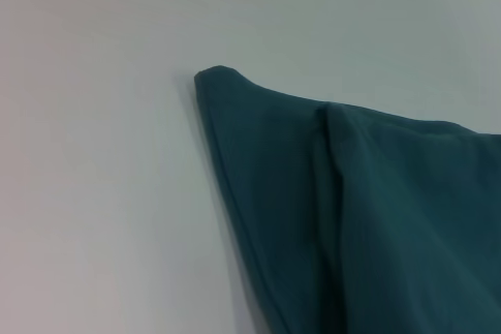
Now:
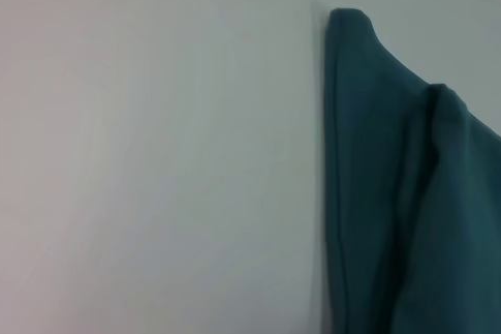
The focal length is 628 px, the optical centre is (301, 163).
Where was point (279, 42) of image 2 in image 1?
[149, 132]
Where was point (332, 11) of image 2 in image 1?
[195, 77]
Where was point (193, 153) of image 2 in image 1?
[83, 291]
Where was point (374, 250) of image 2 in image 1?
[309, 298]
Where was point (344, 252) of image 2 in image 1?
[278, 315]
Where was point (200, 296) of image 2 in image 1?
out of view
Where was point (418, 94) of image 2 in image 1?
[312, 118]
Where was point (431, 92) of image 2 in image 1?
[321, 114]
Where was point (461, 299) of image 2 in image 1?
[401, 317]
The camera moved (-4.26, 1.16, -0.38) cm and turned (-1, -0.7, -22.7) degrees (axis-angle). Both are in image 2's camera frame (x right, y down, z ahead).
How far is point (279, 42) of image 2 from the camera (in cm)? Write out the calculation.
In image 1: (149, 132)
Lens distortion: small
With the camera's turn undone = (149, 132) rotated by (1, 0.7, 22.7) degrees = (182, 67)
Shift in x = 182 - 279 = -97 px
Pixels from centre = 182 - 301 = -119 px
Depth = (focal length * move right - pixels from centre * move ahead) / shift = (628 * (-4.26) - (-119) * (-0.38)) / (-97) = (-2675.28 - 45.22) / (-97) = -2720.5 / (-97) = 28.0 cm
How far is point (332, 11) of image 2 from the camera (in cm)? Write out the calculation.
In image 1: (195, 77)
Lens distortion: small
With the camera's turn undone = (195, 77) rotated by (1, 0.7, 22.7) degrees = (246, 33)
Shift in x = 246 - 332 = -86 px
Pixels from centre = 246 - 301 = -55 px
Depth = (focal length * move right - pixels from centre * move ahead) / shift = (628 * (-4.26) - (-55) * (-0.38)) / (-86) = (-2675.28 - 20.9) / (-86) = -2696.18 / (-86) = 31.4 cm
